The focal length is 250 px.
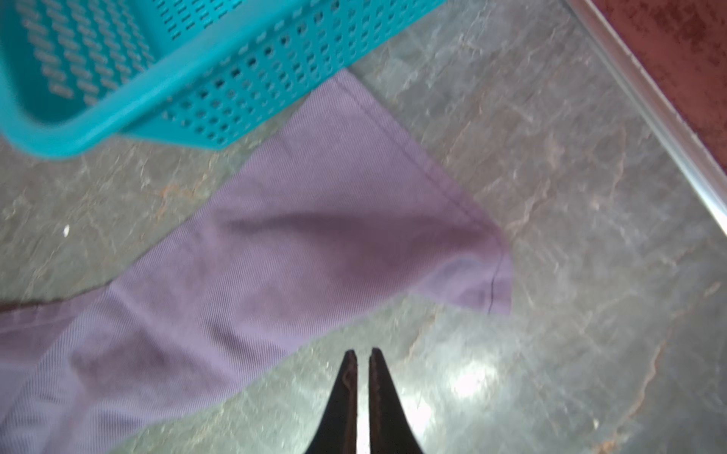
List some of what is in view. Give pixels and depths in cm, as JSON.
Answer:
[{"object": "teal perforated basket", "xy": [118, 126], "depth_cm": 10.8}]

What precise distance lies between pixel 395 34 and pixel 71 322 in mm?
340

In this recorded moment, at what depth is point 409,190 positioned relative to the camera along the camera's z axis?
196 millimetres

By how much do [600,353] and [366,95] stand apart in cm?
24.1

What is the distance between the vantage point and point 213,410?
0.620 ft

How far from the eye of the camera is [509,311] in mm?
180

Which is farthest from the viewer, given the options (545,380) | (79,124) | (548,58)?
(548,58)

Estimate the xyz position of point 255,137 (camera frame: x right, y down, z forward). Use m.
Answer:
(-0.087, -0.065, 0.213)

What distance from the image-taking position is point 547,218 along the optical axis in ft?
0.609

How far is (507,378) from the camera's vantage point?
17.5 cm

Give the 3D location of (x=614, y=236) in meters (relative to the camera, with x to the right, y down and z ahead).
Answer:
(0.180, 0.010, 0.180)

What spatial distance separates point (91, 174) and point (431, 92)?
29.9 cm

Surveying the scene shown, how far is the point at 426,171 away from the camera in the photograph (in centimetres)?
19.7

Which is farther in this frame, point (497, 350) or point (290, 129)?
point (290, 129)

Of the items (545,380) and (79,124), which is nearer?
(79,124)

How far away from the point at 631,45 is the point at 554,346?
27.2cm

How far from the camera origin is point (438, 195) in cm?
19.4

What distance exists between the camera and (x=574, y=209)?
185 millimetres
